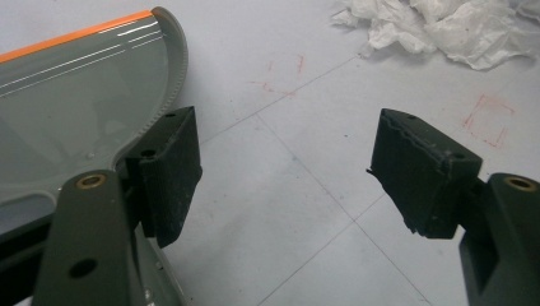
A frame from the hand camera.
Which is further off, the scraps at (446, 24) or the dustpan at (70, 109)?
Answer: The scraps is further.
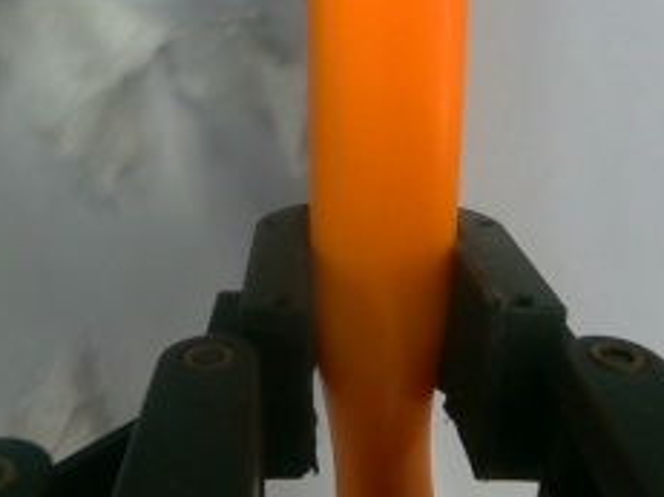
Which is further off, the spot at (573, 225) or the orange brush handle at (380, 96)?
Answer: The spot at (573, 225) is further.
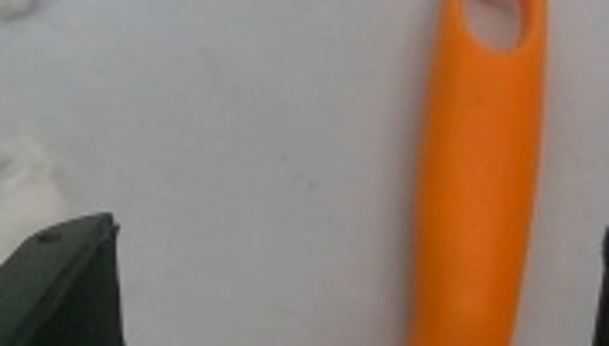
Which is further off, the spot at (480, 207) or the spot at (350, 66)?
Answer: The spot at (350, 66) is further.
